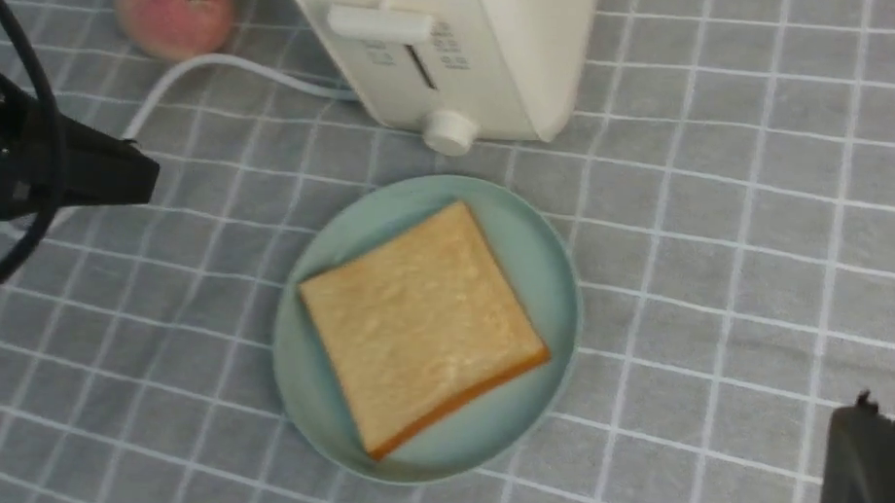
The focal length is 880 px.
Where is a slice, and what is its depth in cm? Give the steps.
Position in the image: (419, 317)
Opposite edges: (336, 374), (506, 279)
Apparent size = sqrt((506 - 336)**2 + (374 - 279)**2) = 195 px
Physical size ~ 11.1 cm
Depth = focal length * physical size / apparent size = 880 * 11.1 / 195 = 50.1 cm
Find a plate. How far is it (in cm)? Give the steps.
Position in the image: (471, 437)
Opposite edges: (306, 439), (545, 220)
Apparent size = sqrt((545 - 306)**2 + (439 - 220)**2) = 324 px
Physical size ~ 18.9 cm
Depth = focal length * physical size / apparent size = 880 * 18.9 / 324 = 51.3 cm
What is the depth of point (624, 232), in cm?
53.7
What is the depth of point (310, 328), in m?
0.542
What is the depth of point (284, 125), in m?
0.630
